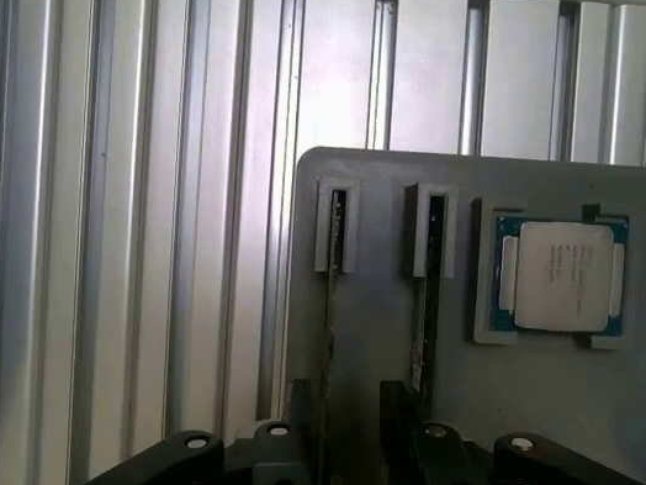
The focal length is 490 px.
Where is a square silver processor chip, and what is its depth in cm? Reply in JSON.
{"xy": [564, 277], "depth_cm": 18.7}
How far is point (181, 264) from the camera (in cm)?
20.7
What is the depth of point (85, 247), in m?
0.20
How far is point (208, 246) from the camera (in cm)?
20.6
